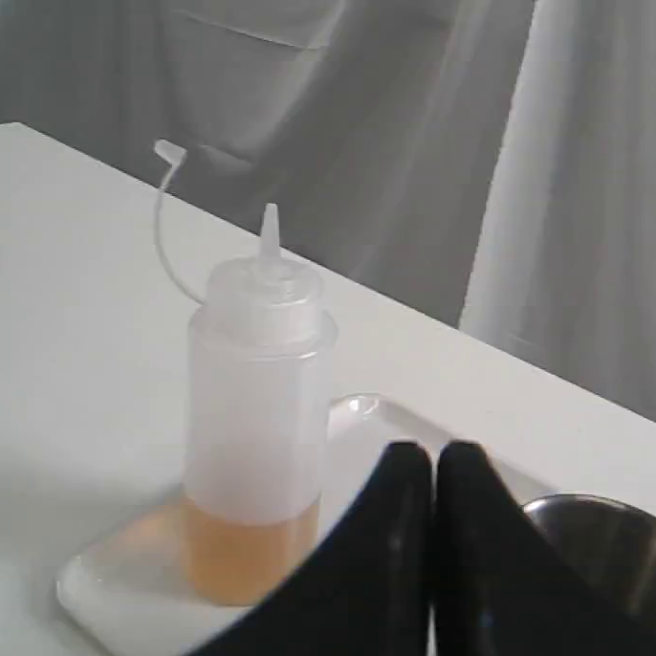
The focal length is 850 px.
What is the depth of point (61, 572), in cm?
40.9
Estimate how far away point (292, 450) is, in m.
0.401
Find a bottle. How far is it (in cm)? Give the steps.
Position in the image: (260, 333)
Edge pixels: (188, 403), (328, 407)
Size in the image = √((328 - 188)² + (407 - 403)²) = 140 px
True size ≈ 6.5 cm
Distance = focal length · true size / size in the image = 850 · 6.5 / 140 = 39.5 cm
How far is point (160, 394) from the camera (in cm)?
55.8
